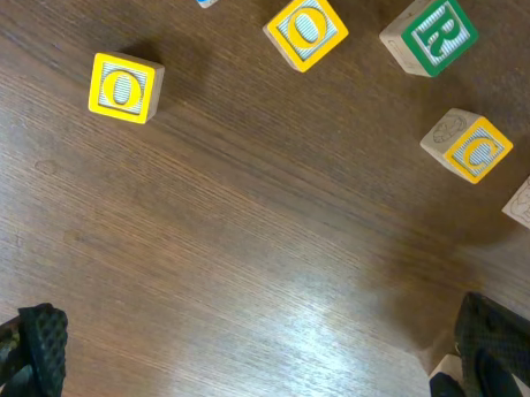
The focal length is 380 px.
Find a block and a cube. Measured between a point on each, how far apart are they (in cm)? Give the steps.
Block: pixel (307, 30), depth: about 18.4 cm
Cube: pixel (127, 76), depth: about 18.9 cm
Offset in the image plane: about 9.3 cm
Depth offset = 18.9 - 18.4 = 0.5 cm
Total distance = sqrt(offset in the image plane^2 + depth offset^2) = sqrt(9.3^2 + 0.5^2) = 9.3 cm
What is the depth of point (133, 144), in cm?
23.2
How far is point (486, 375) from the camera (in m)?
0.077
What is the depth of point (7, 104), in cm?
22.0
